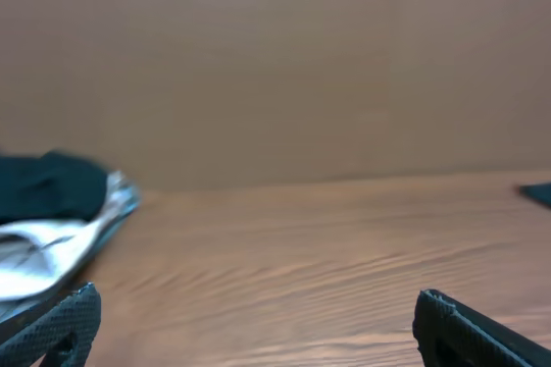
### If the goal is to get the cloth at [0, 269] nearer the photo's vertical midline, should I tap its right or left side?
left

### Which half of a non-mirrored copy of this photo contains the part of the black garment at [50, 187], right or left?
left

### If the image centre were the origin and the x-axis pointed right, would the black garment at [50, 187]'s x value be negative or positive?
negative

